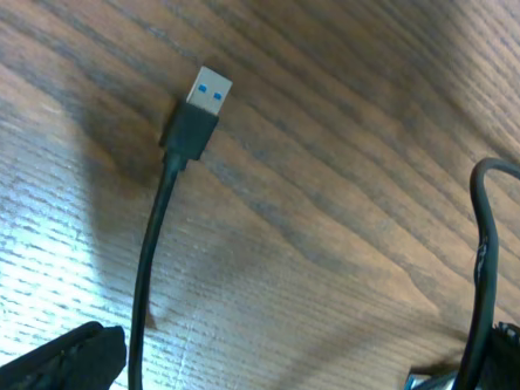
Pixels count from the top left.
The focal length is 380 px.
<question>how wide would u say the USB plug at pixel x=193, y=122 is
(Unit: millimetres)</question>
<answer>14 mm</answer>
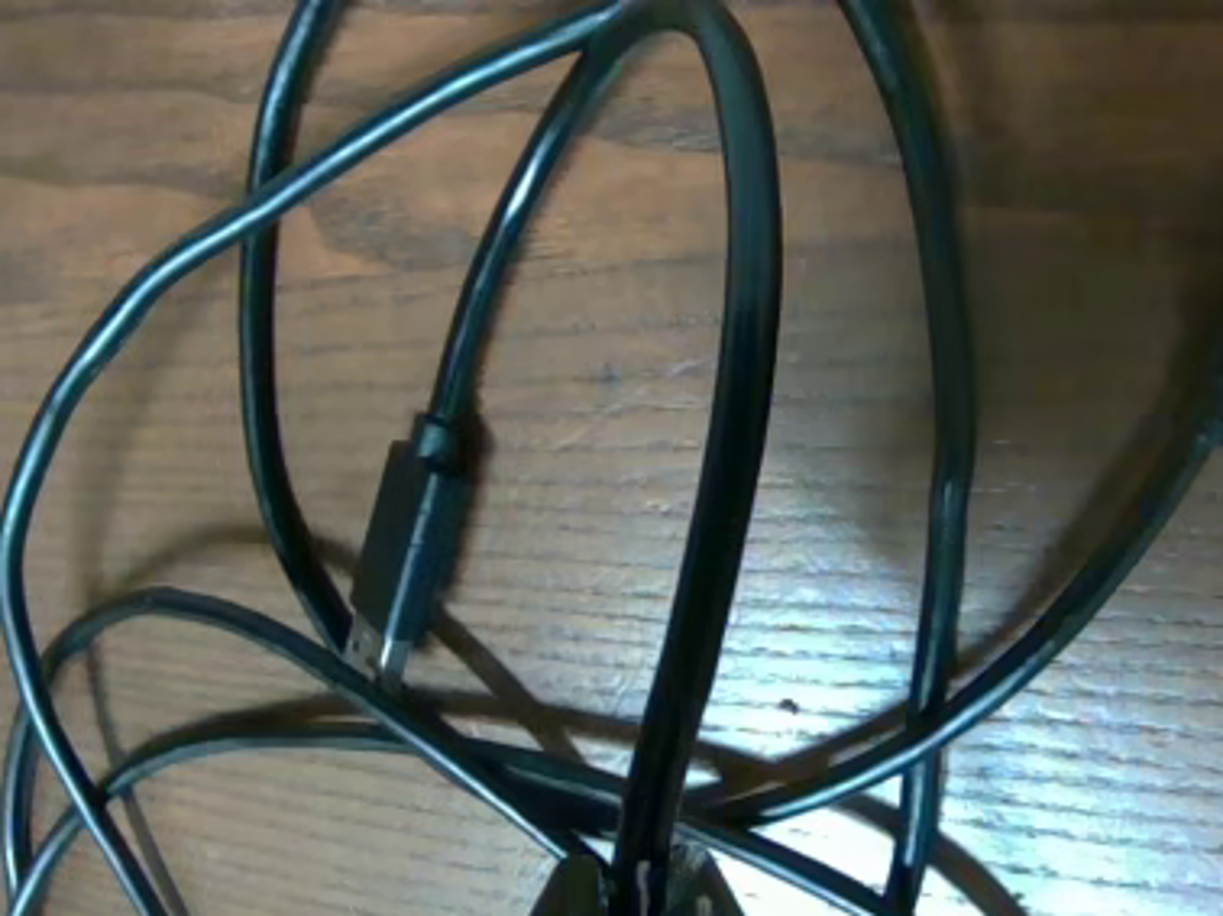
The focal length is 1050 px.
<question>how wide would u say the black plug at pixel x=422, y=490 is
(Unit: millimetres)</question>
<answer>13 mm</answer>
